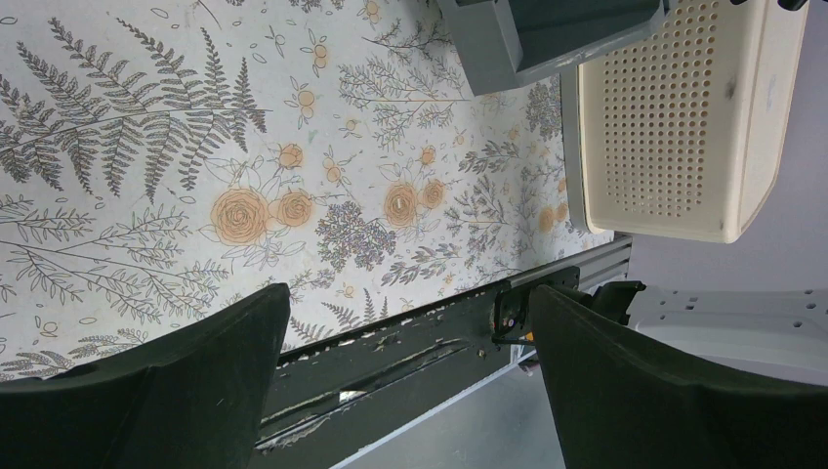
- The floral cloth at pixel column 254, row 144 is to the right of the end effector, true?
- No.
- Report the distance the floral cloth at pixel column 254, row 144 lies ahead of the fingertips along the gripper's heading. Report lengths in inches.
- Approx. 6.1 inches.
